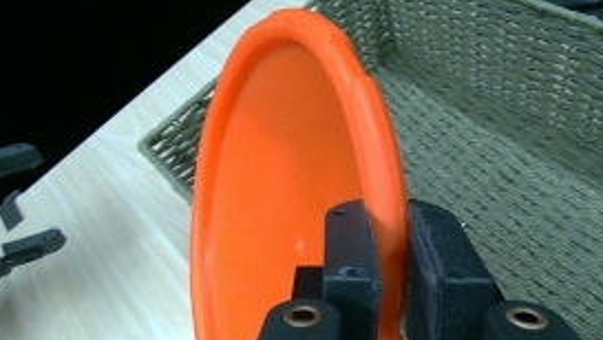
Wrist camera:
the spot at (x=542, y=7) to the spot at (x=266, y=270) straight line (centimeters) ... 26
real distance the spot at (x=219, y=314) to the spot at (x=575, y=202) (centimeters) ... 28
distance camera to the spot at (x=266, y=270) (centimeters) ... 22
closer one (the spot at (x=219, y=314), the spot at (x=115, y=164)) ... spot at (x=219, y=314)
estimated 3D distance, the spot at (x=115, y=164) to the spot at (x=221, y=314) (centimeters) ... 38
